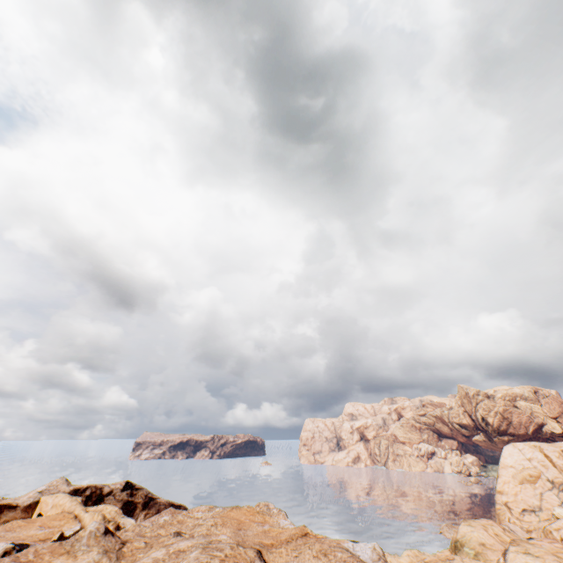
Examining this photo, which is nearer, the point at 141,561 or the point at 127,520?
the point at 141,561

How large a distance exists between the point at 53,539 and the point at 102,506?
908 inches

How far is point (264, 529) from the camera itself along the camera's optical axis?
36688 millimetres

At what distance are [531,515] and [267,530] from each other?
7374 centimetres

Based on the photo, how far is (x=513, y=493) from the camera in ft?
238

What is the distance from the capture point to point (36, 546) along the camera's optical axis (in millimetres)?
30156

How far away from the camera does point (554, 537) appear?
2195 inches

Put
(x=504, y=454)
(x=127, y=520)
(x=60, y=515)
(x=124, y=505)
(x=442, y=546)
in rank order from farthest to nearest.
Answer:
1. (x=504, y=454)
2. (x=124, y=505)
3. (x=442, y=546)
4. (x=127, y=520)
5. (x=60, y=515)

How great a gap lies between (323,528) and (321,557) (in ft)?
184

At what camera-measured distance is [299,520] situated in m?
75.8

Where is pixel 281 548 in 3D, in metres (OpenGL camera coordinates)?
(-0.04, -27.09, -28.56)

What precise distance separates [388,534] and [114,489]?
66709 millimetres

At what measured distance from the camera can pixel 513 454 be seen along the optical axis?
77750 millimetres

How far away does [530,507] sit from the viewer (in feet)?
226

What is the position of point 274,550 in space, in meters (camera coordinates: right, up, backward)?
(-0.67, -27.27, -28.56)

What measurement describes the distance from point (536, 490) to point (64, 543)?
9830cm

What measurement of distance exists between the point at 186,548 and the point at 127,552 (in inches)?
289

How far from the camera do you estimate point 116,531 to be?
49.7 meters

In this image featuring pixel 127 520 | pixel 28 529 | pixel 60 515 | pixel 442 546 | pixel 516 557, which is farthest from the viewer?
pixel 442 546

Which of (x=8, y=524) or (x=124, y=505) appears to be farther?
(x=124, y=505)

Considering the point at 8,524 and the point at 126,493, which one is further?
the point at 126,493

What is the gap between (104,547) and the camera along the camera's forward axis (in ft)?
101

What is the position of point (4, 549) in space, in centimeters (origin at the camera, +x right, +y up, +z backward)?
(-2749, -2661, -2797)
